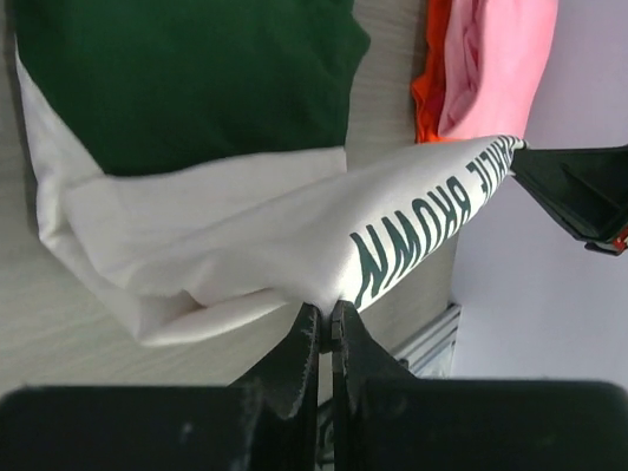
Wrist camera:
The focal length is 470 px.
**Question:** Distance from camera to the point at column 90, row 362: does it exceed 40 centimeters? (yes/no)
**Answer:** No

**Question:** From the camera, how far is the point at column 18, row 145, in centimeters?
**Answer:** 22.9 centimeters

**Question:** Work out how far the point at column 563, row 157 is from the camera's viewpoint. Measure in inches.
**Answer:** 12.3 inches

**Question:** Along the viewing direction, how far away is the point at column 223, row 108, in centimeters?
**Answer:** 30.8 centimeters

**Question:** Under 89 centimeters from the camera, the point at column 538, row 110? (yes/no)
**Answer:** Yes

